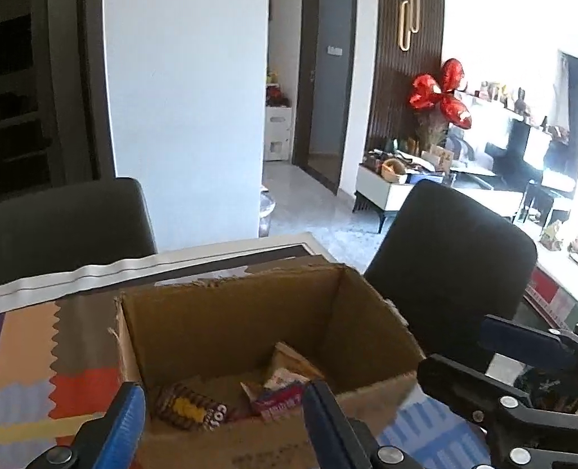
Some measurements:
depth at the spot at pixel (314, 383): 0.11 metres.
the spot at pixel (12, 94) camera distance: 2.31 metres.
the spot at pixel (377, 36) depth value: 2.14 metres.
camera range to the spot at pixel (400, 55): 2.25 metres.
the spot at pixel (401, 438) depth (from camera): 0.34 metres.
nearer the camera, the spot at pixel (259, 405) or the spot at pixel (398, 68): The spot at pixel (259, 405).
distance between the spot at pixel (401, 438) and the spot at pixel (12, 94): 3.69 metres.
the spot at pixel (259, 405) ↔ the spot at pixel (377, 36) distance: 2.52 metres.
